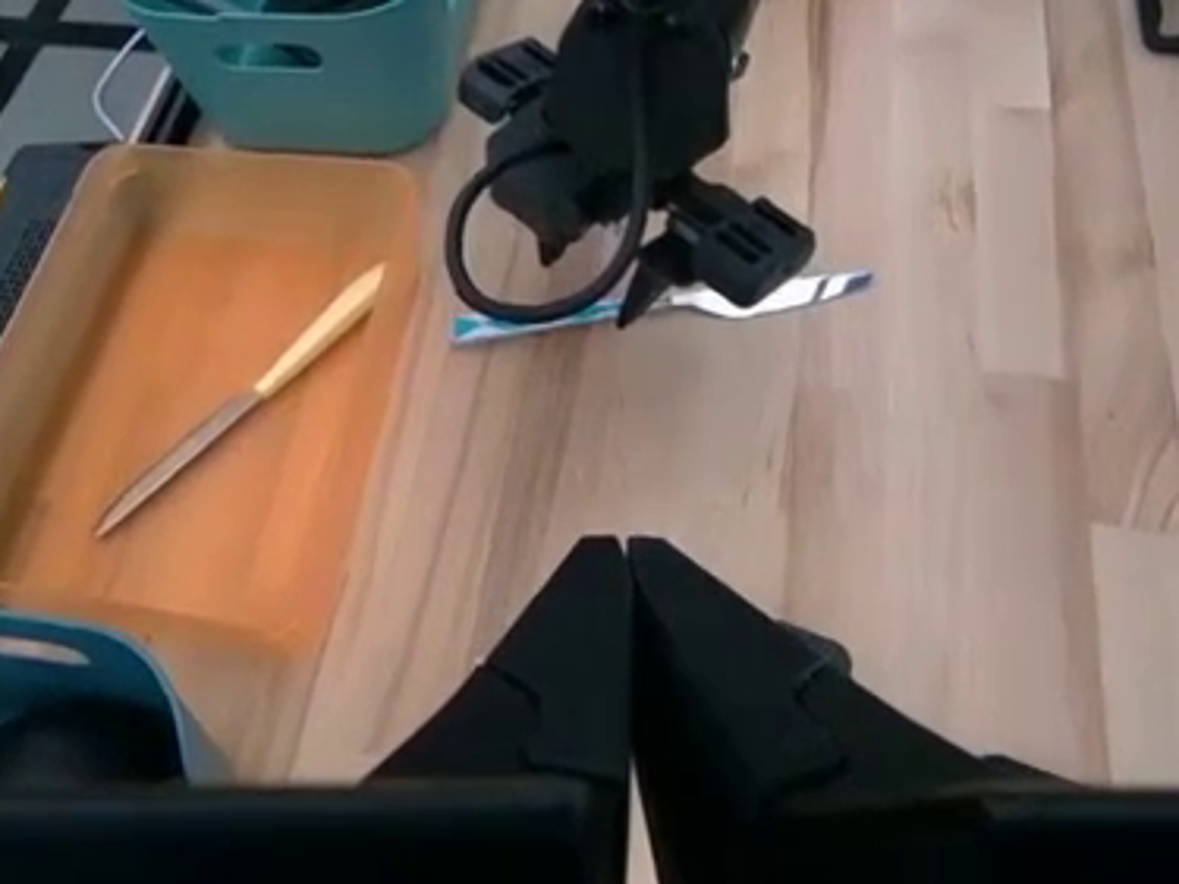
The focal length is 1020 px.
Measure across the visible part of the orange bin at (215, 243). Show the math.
Physical size: about 19.5 cm
Opposite edges: (5, 334), (379, 434)
Size in the image = sqrt((379 - 5)^2 + (434 - 334)^2) = 387 px
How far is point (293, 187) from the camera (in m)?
0.560
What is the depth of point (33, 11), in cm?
206.5
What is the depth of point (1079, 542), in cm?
46.9
